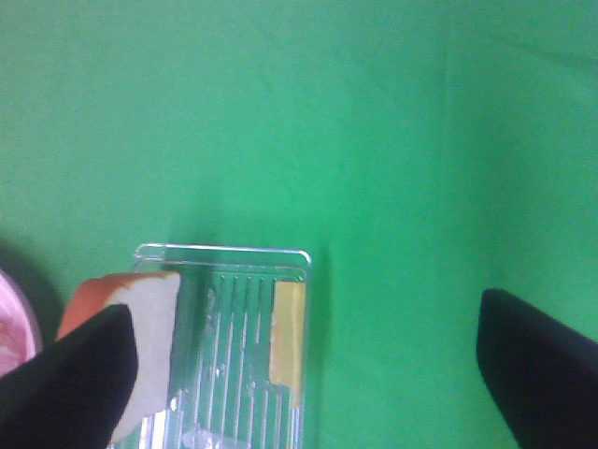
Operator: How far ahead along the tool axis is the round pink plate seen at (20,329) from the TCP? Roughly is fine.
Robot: around 22 cm
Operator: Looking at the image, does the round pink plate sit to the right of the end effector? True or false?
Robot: false
